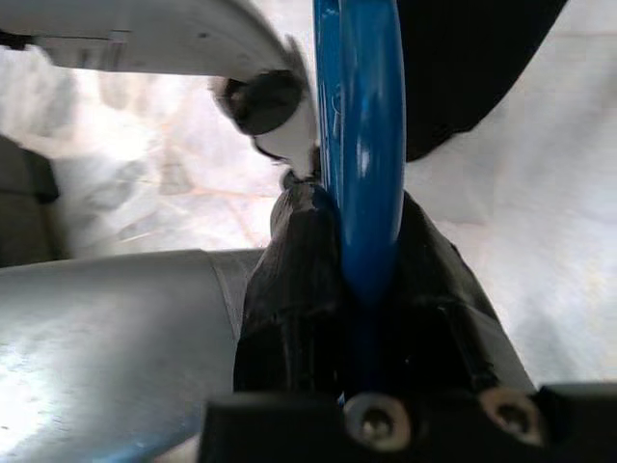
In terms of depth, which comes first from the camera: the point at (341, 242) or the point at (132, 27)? Of the point at (341, 242) and the point at (132, 27), the shallower in depth is the point at (341, 242).
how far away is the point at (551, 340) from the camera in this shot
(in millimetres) The point at (551, 340) lies at roughly 595 millimeters from the camera.
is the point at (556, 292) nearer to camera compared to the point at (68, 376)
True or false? False.
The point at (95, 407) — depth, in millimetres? The point at (95, 407) has a depth from the camera of 130 millimeters.
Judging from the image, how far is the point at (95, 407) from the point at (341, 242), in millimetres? The estimated distance from the point at (341, 242) to the point at (95, 407) is 118 millimeters.
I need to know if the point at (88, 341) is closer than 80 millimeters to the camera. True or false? False.
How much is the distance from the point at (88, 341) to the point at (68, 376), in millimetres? As the crow flies, the point at (88, 341) to the point at (68, 376) is 13 millimeters.
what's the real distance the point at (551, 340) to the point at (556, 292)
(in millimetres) The estimated distance from the point at (556, 292) to the point at (551, 340) is 74 millimeters.
